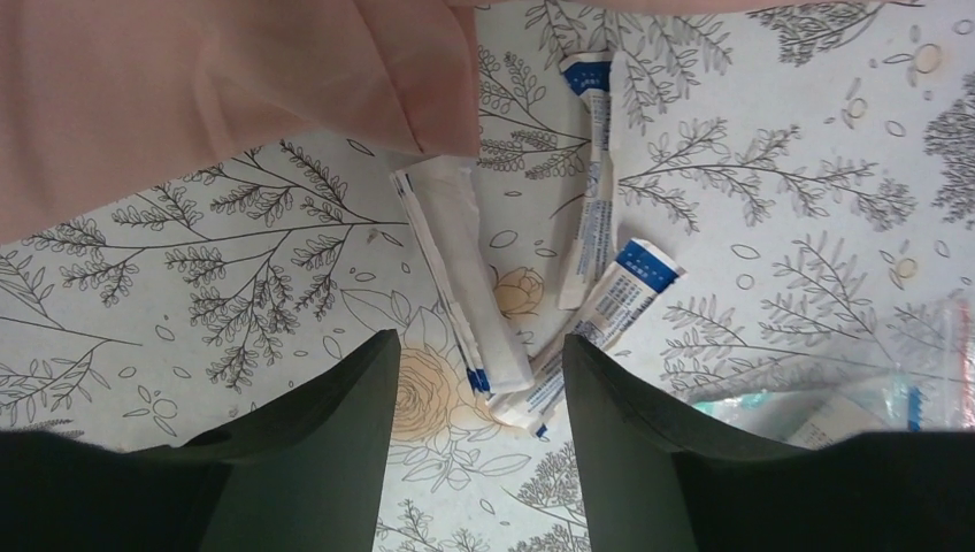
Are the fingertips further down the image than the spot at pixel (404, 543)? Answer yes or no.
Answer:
No.
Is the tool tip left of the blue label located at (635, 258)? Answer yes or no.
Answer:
Yes
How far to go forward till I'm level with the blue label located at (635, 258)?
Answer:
Approximately 2.9 centimeters.
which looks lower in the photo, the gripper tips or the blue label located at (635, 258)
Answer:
The gripper tips.
